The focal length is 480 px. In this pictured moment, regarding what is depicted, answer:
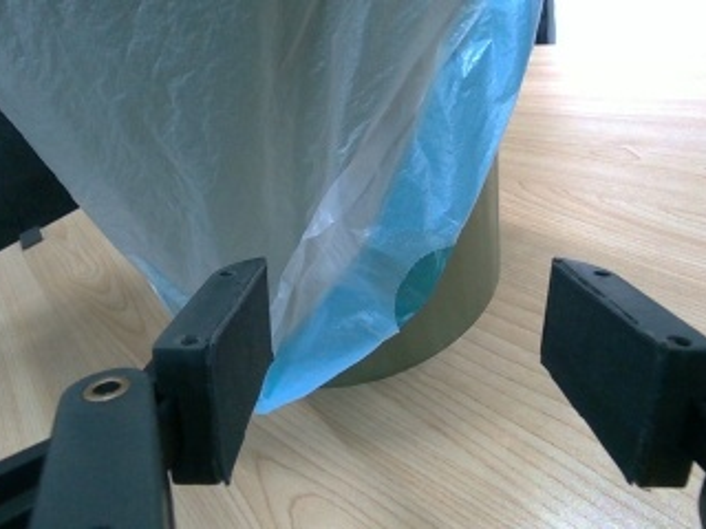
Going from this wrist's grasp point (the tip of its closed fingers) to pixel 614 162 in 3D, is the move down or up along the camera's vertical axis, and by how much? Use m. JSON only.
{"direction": "up", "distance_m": 0.073}

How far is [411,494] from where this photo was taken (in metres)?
0.173

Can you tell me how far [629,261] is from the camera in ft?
0.761

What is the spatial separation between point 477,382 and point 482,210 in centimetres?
7.5

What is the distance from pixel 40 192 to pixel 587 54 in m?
1.131

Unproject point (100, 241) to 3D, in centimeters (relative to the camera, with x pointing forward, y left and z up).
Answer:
(44.6, 23.2, 2.1)

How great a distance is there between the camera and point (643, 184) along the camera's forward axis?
27.6 centimetres

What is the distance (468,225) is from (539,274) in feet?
0.200

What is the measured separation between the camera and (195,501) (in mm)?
198

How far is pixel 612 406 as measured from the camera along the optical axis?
7.9cm

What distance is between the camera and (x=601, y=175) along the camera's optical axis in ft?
0.973

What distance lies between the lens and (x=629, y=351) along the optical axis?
0.242ft

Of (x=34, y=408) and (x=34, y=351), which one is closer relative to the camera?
(x=34, y=408)

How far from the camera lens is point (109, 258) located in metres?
0.409

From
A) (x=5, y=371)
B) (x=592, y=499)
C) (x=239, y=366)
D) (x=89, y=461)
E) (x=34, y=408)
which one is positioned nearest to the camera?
(x=89, y=461)

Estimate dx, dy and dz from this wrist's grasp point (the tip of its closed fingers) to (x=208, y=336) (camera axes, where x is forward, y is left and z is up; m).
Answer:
(-0.041, 0.033, -0.004)

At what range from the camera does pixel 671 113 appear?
1.085 ft

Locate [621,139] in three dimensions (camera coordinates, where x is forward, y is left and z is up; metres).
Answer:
(0.322, -0.184, 0.086)

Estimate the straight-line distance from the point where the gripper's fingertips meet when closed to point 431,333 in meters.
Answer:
0.110

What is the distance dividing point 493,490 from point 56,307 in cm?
34.4

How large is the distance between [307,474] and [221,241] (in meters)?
0.100

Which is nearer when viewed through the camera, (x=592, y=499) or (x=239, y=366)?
(x=239, y=366)

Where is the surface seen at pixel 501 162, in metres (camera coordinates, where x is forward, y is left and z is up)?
(0.345, -0.108, 0.075)

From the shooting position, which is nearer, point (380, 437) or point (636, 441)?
point (636, 441)

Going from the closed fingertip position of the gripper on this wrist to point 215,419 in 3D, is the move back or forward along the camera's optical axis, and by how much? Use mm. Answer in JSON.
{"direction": "back", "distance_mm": 42}

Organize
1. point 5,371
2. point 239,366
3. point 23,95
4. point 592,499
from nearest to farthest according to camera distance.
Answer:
1. point 239,366
2. point 592,499
3. point 23,95
4. point 5,371
